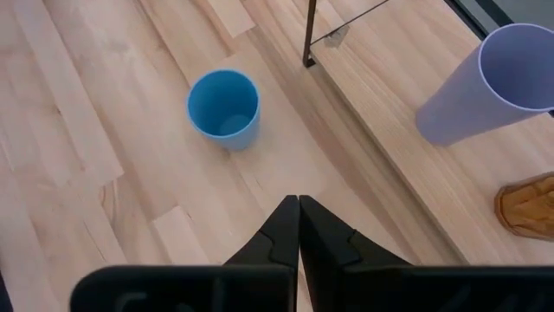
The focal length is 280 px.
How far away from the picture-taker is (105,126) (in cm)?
40.5

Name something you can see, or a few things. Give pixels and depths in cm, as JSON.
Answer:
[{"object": "lavender cup", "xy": [485, 82], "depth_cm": 21.8}, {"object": "shelf", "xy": [381, 103], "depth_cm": 35.5}, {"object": "short blue cup", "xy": [224, 108], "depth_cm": 37.7}]

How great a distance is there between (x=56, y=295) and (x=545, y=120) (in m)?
0.648

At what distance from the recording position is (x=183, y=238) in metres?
0.367

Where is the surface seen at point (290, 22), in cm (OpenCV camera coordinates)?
(2.4, -21.0, 43.5)

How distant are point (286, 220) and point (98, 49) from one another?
1.597 ft

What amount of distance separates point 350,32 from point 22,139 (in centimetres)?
48.9

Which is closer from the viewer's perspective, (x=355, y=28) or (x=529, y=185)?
(x=529, y=185)

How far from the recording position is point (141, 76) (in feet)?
1.383

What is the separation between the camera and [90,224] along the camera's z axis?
0.374 meters

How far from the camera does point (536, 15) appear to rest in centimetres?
135.6

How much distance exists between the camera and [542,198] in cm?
26.6

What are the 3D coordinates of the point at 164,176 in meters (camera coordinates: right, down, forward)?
(-0.151, 0.024, 0.386)

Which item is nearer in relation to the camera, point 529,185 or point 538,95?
point 538,95

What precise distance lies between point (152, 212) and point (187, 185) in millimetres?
58

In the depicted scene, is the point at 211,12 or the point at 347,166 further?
the point at 211,12

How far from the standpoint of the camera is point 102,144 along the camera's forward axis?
39.9 cm

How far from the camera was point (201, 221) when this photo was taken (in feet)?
1.216
